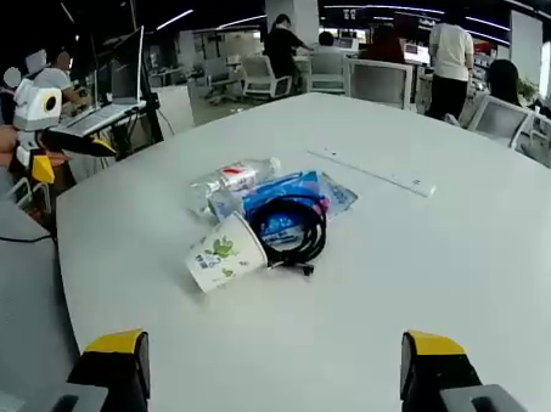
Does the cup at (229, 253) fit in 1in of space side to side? nope
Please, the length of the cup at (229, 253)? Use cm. I'd put the cup at (229, 253) at 8.0cm.
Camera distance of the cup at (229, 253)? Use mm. Its depth is about 273mm.
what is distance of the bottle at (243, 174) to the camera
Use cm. Roughly 42.0cm from the viewpoint.
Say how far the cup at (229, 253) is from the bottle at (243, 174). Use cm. The distance is about 18.5cm.
